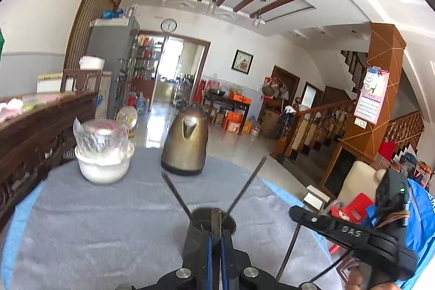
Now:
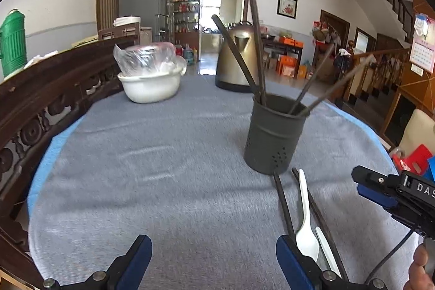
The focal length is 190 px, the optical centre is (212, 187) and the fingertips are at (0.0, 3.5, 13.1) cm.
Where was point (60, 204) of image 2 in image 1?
[37, 288]
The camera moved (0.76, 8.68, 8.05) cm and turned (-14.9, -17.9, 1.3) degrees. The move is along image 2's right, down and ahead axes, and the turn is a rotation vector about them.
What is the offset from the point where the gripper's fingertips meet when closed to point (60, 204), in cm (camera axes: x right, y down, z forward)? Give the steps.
In image 1: (37, 288)
Lens distortion: too large to triangulate
Depth by eye ≈ 21.3 cm
Right of the camera ≈ -22.4 cm
Down from the camera ≈ 2.5 cm
Offset = (right, down, depth) − fingertips = (-22.4, 2.5, 21.3) − (0.0, 3.5, 13.1) = (-22.4, -1.0, 8.2) cm
Between the fingers? no
